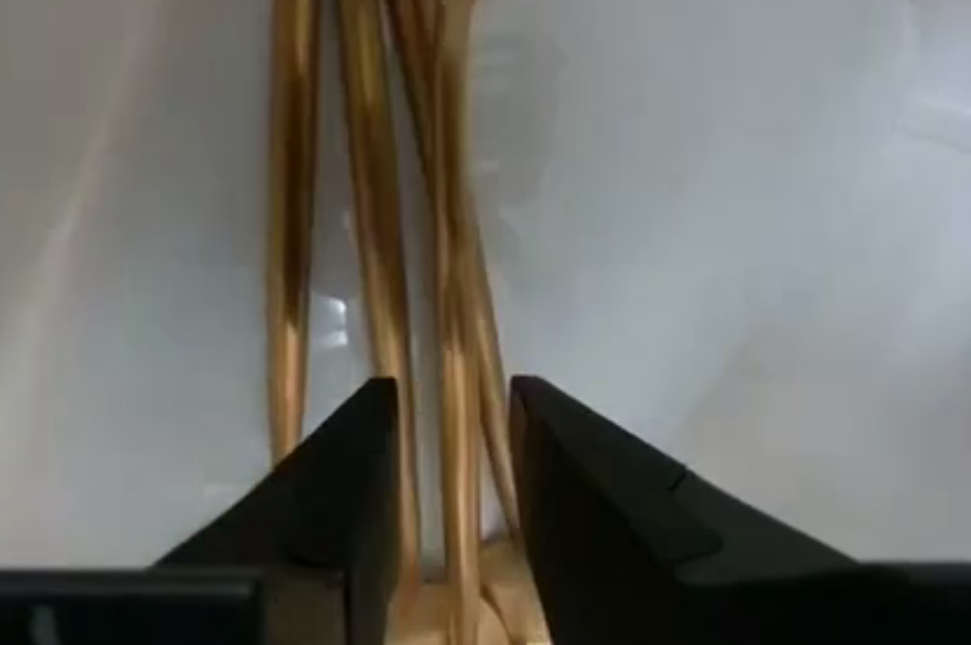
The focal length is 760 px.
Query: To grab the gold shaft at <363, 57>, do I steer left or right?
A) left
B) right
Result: A
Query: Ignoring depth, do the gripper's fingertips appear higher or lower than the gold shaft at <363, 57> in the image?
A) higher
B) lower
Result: B
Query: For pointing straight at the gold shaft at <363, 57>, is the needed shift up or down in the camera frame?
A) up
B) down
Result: A
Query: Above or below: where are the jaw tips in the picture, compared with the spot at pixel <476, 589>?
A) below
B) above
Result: B
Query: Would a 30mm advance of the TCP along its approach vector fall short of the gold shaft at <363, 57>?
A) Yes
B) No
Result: B
